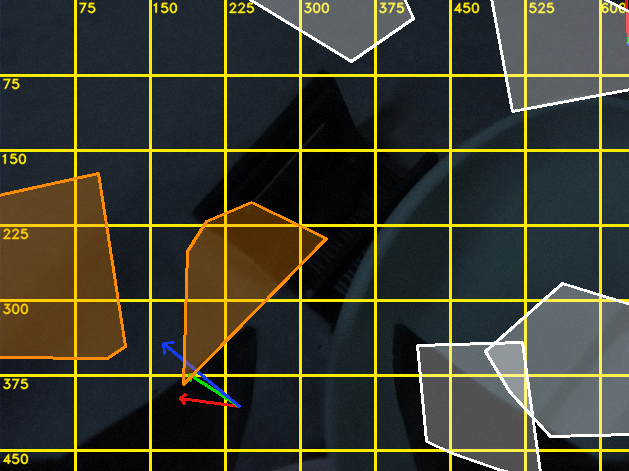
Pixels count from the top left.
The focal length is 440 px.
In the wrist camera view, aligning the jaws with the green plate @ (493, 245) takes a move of 2.7 in to the right and 0.1 in up.
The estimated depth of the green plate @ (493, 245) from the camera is 7.2 in.
